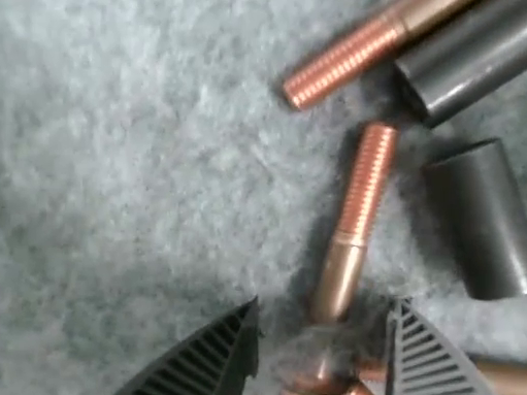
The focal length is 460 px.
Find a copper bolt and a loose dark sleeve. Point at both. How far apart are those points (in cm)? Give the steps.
Copper bolt: at (343, 253), depth: about 11.3 cm
Loose dark sleeve: at (483, 221), depth: about 10.2 cm
Gap across the image: about 3.0 cm
Depth gap = 11.3 - 10.2 = 1.1 cm
Total distance = sqrt(gap across the image^2 + depth gap^2) = sqrt(3.0^2 + 1.1^2) = 3.2 cm
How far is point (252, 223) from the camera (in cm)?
12.1
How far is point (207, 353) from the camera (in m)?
0.11
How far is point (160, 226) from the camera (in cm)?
12.4
